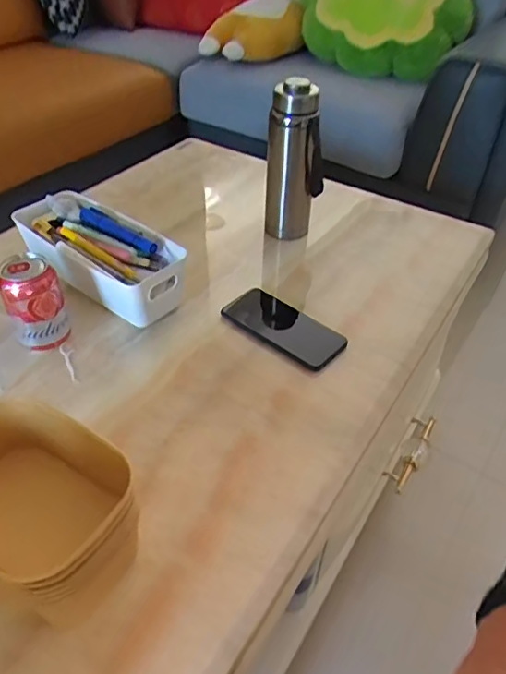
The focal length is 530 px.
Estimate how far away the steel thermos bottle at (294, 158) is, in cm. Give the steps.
Edge pixels: (298, 76), (293, 240)
True size ≈ 24.0 cm
Size in the image = sqrt((298 - 293)^2 + (240 - 76)^2) = 164 px
Distance = focal length * true size / size in the image = 530 * 24.0 / 164 = 77.6 cm
